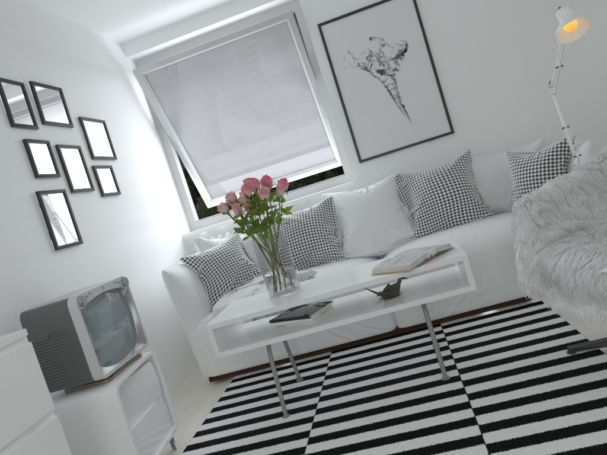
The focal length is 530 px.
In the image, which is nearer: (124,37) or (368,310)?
(368,310)

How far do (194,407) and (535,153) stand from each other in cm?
243

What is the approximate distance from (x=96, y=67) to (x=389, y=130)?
211 centimetres

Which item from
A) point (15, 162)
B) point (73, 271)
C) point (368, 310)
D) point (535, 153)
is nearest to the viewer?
point (368, 310)

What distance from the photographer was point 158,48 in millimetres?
4179

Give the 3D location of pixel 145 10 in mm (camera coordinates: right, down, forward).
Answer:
(-1098, -1506, 3654)

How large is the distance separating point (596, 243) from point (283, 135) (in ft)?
9.56

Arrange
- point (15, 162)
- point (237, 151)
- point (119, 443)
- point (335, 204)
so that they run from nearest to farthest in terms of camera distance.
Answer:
1. point (119, 443)
2. point (15, 162)
3. point (335, 204)
4. point (237, 151)

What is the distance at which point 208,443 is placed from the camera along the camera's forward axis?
7.89ft

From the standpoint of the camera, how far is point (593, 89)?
3687mm

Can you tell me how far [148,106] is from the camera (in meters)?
4.28

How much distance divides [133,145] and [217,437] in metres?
2.25

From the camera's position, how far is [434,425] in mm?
1940

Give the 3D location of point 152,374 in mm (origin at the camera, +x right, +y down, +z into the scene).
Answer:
(-691, 672, 2408)

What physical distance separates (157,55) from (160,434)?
305cm

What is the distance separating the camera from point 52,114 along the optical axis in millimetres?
2920

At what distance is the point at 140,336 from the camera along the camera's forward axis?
7.96 feet

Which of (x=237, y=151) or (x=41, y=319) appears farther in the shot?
(x=237, y=151)

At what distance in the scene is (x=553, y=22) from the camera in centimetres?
367

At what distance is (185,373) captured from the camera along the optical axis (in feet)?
11.7

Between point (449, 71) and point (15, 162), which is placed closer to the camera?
point (15, 162)

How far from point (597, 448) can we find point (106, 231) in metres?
2.66

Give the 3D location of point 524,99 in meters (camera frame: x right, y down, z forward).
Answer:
(1.58, -0.91, 3.76)
